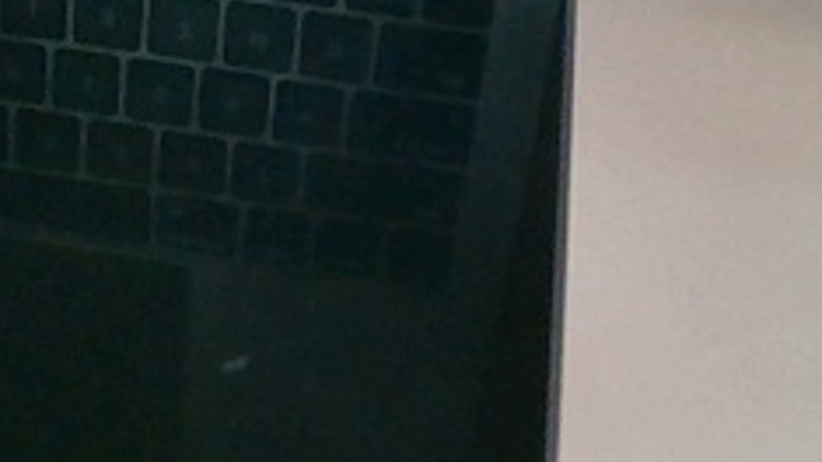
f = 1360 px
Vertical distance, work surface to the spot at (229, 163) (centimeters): 12.3
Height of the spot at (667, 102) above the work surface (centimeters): 0.0
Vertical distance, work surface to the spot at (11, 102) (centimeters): 11.4
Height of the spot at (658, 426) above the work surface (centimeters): 0.0
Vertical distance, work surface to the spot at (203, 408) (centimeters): 17.4
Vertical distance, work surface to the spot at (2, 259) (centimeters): 15.0
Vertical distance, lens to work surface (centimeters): 27.2
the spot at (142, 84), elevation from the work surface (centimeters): 10.6
